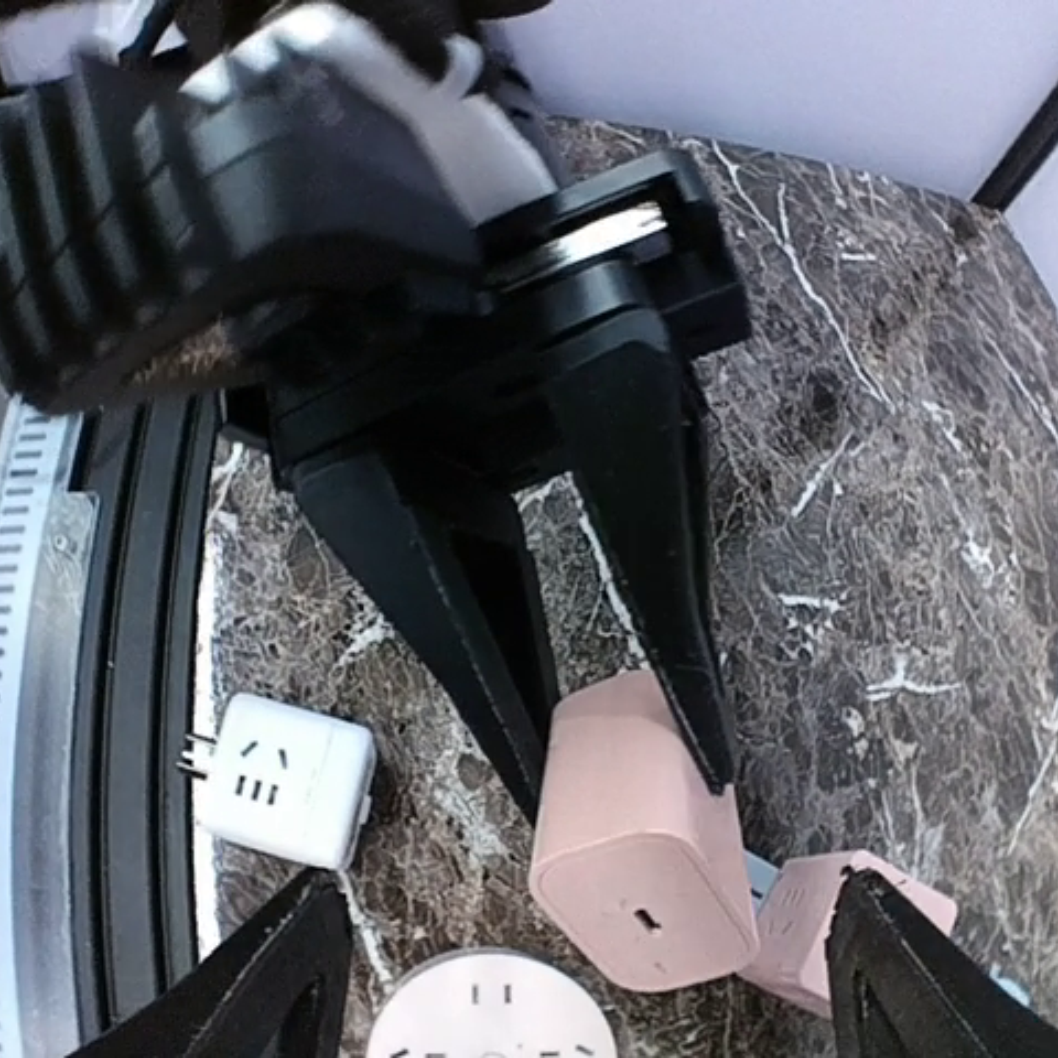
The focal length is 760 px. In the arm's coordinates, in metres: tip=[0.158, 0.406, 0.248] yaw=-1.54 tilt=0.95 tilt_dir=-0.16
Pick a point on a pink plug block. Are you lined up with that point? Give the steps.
Pink plug block: pixel (638, 854)
Where the gripper would land if it went straight down: (571, 912)
Gap right in the image ≈ 0.007 m
Gap up in the image ≈ 0.008 m
Image right, in the arm's axes = (cos(yaw), sin(yaw)) = (cos(-1.54), sin(-1.54)) = (0.031, -1.000)
Image up, in the arm's axes = (-sin(yaw), cos(yaw)) = (1.000, 0.031)
Move = gap right * image right + gap up * image up = 0.007 * (0.031, -1.000) + 0.008 * (1.000, 0.031) = (0.008, -0.007) m
New position = tip + move = (0.158, 0.406) + (0.008, -0.007) = (0.166, 0.399) m
Distance to move = sqrt(0.008^2 + (-0.007)^2) = 0.011 m
Lined up (within 0.02 m)? 0.011 < 0.02, so yes
